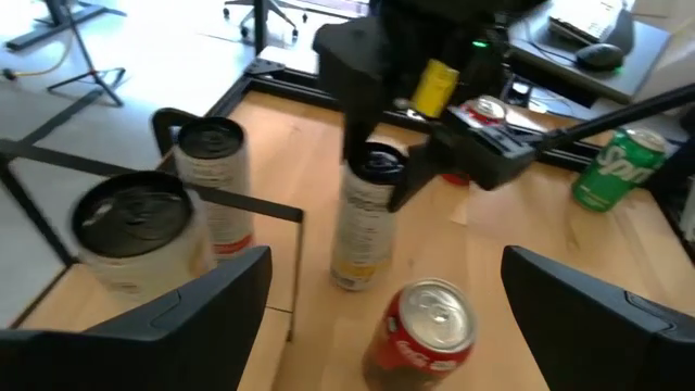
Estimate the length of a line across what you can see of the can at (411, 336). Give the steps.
True size ≈ 6.1 cm
Edges: (381, 320), (461, 364)
Apparent size = √((461 - 381)² + (364 - 320)²) = 91 px
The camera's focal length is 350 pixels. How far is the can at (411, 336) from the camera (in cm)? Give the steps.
Depth = focal length · true size / apparent size = 350 · 6.1 / 91 = 23.5 cm
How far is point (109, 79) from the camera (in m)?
1.999
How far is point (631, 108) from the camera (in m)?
0.517
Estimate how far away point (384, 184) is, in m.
0.275
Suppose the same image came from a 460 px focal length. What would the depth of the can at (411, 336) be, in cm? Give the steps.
Depth = focal length · true size / apparent size = 460 · 6.1 / 91 = 30.8 cm
